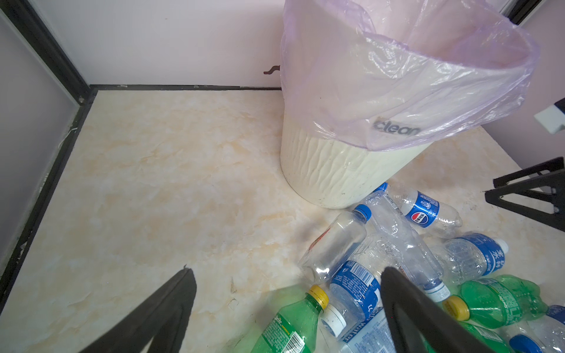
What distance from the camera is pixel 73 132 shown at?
1.446ft

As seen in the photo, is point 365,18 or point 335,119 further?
point 335,119

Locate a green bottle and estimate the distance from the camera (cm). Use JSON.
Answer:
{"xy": [290, 324], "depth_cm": 24.8}

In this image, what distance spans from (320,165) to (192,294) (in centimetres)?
23.1

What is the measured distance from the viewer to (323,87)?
0.20 meters

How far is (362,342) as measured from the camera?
250mm

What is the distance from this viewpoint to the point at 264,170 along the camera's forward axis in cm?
42.7

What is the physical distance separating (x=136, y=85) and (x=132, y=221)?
365 millimetres

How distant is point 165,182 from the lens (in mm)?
377

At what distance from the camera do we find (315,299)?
0.910ft

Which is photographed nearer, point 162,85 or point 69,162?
point 69,162

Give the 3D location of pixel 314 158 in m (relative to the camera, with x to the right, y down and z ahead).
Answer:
(0.043, -0.014, 0.293)

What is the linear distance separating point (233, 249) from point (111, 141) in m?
0.33

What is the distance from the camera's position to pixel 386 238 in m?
0.34

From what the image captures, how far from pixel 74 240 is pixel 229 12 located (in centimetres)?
50.0

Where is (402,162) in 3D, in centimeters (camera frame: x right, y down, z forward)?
(16.1, -0.7, 27.4)

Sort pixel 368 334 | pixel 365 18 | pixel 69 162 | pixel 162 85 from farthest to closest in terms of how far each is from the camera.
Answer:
pixel 162 85 > pixel 69 162 > pixel 368 334 > pixel 365 18

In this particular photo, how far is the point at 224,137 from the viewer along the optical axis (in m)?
0.46
